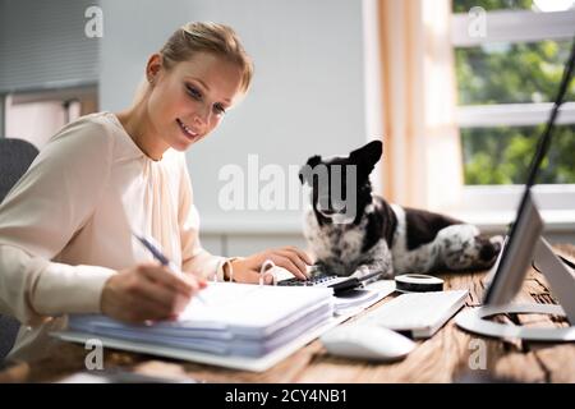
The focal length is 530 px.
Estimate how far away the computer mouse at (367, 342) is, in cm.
58.7
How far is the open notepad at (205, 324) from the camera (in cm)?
60.0
